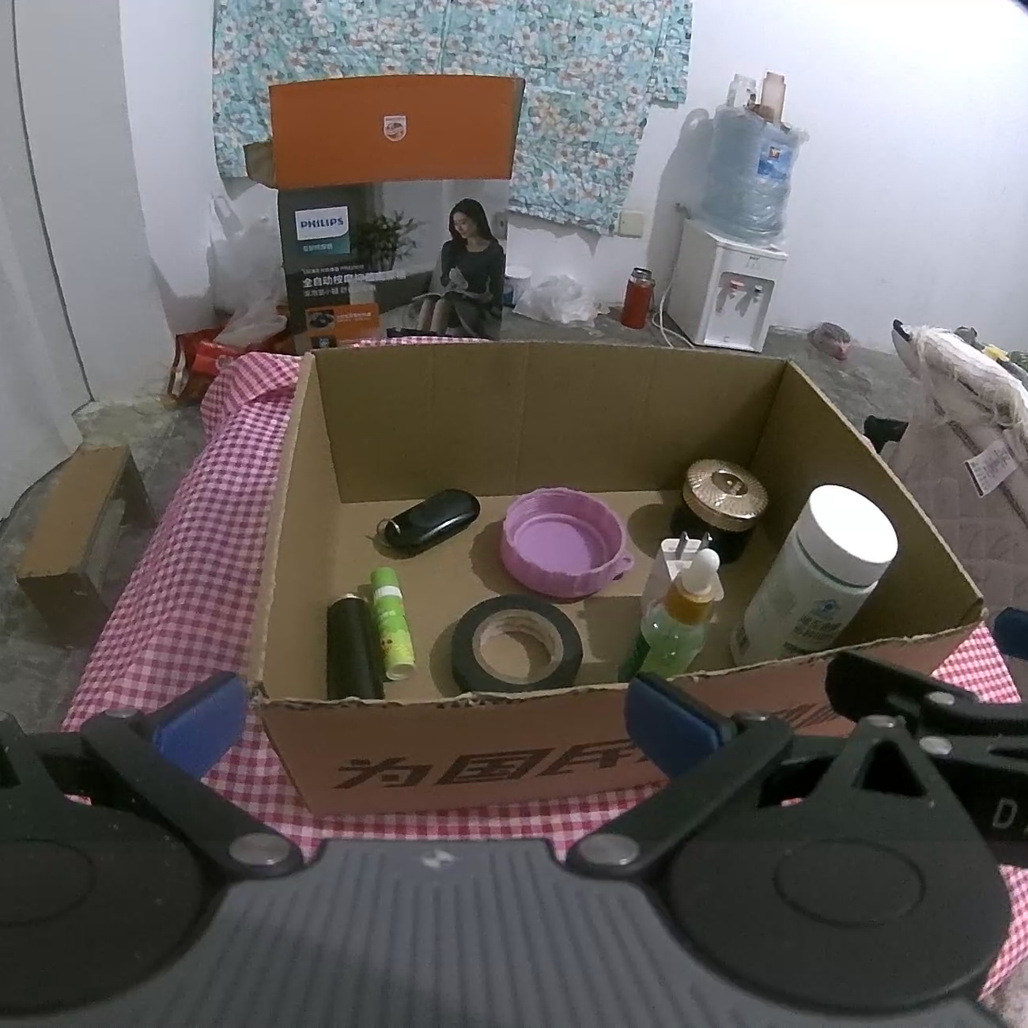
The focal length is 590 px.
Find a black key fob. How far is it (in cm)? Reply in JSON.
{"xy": [431, 519], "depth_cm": 36.2}
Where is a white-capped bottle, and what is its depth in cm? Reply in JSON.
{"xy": [818, 578], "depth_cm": 22.4}
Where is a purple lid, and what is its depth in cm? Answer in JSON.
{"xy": [561, 546], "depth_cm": 35.4}
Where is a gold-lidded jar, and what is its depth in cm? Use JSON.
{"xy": [723, 499], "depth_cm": 33.5}
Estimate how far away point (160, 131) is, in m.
1.040
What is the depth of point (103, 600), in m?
0.810
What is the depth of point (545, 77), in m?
1.267
